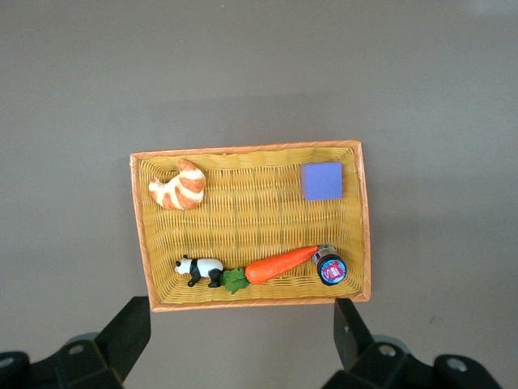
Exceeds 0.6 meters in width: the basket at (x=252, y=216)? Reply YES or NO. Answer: NO.
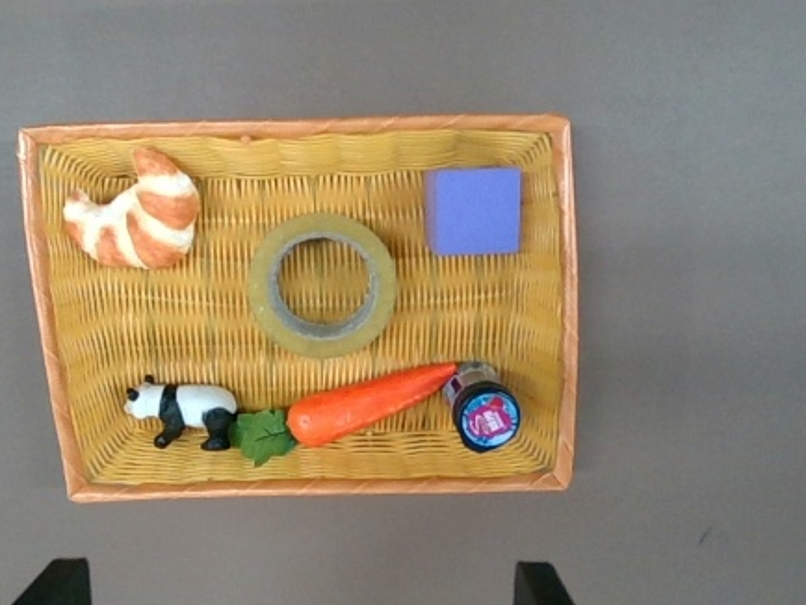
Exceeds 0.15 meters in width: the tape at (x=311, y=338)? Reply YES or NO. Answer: NO.
